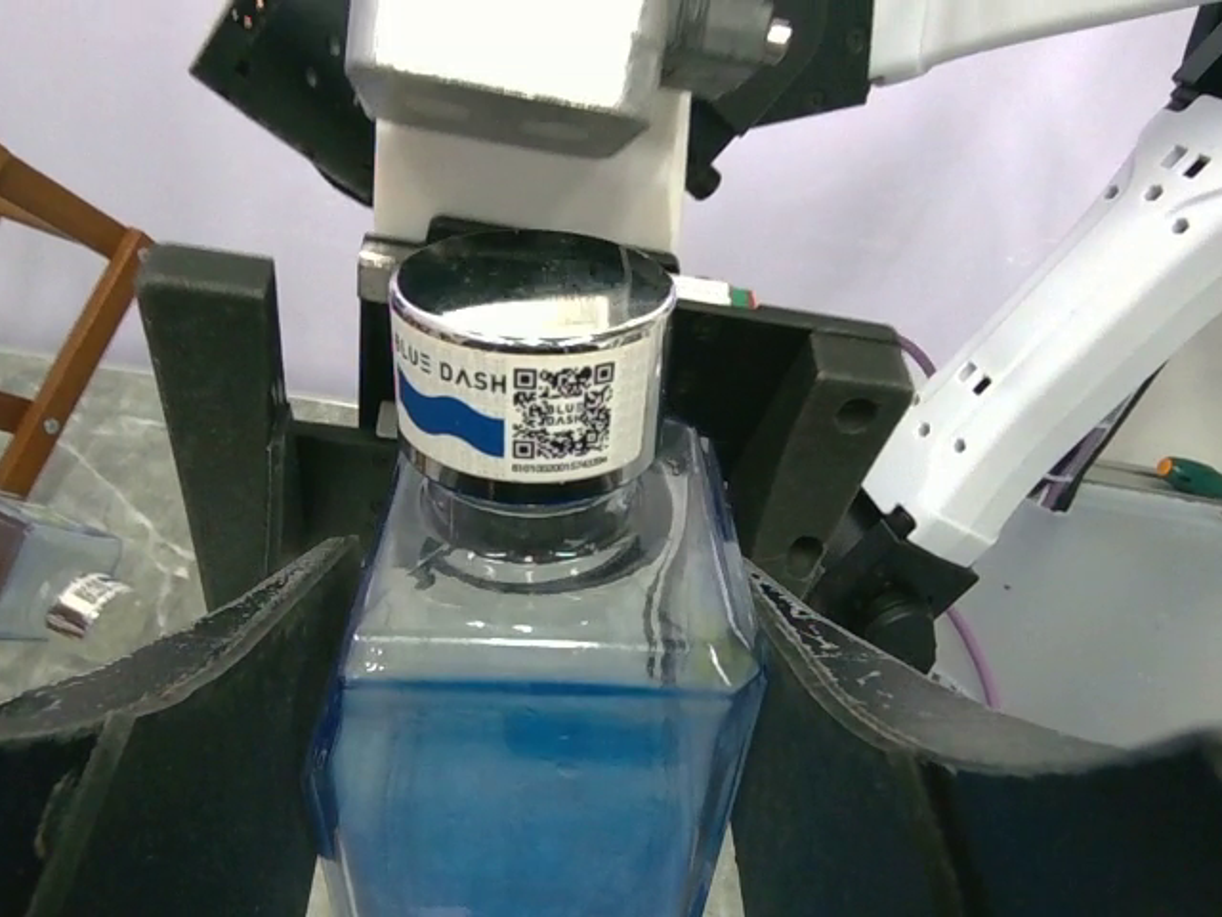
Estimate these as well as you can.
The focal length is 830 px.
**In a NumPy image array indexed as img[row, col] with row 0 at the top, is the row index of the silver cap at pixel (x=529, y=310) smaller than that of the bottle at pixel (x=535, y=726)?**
yes

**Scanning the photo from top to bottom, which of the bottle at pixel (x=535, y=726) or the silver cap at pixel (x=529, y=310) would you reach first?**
the silver cap

